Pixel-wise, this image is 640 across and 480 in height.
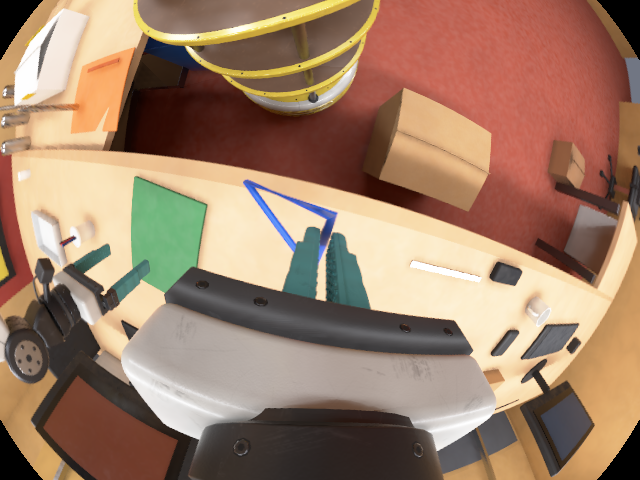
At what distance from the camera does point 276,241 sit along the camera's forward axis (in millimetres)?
494

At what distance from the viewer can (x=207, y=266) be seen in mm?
524

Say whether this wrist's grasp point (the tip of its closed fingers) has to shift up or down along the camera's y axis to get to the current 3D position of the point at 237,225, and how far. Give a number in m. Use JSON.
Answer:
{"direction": "up", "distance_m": 0.035}

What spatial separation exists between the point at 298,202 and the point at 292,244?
10.9 centimetres

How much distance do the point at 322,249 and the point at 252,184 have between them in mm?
130

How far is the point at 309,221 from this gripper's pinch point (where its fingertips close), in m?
0.29

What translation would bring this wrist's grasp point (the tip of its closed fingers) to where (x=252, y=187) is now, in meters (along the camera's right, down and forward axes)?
(-0.093, -0.073, 0.096)

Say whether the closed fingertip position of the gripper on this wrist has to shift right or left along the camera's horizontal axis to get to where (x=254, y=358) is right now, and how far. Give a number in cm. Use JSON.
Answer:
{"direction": "left", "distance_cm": 1.8}

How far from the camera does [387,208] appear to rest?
0.46 meters

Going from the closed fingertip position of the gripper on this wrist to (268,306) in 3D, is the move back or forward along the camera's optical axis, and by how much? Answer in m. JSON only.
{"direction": "back", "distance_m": 0.120}

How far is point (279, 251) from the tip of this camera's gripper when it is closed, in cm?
33.2

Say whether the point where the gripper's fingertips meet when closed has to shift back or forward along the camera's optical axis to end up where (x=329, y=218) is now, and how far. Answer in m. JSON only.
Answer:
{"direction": "back", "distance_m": 0.035}

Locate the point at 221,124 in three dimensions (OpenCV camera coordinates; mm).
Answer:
(-561, -657, 1054)

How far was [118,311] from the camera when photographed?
0.63 metres

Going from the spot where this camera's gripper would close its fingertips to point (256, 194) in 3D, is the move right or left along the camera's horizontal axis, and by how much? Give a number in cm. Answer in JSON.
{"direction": "left", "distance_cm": 8.7}

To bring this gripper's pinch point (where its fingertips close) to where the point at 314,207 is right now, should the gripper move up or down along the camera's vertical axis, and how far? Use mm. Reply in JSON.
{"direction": "up", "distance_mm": 27}

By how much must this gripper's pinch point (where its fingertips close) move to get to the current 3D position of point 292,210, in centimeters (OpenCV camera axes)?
(-6.1, -6.5, 28.0)

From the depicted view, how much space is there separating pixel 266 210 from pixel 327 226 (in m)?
0.14

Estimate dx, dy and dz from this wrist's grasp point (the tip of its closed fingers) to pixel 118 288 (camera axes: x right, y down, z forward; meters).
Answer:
(-0.301, 0.070, 0.040)

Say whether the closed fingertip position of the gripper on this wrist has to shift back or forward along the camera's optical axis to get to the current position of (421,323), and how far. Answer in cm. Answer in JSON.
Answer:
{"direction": "back", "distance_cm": 11.2}
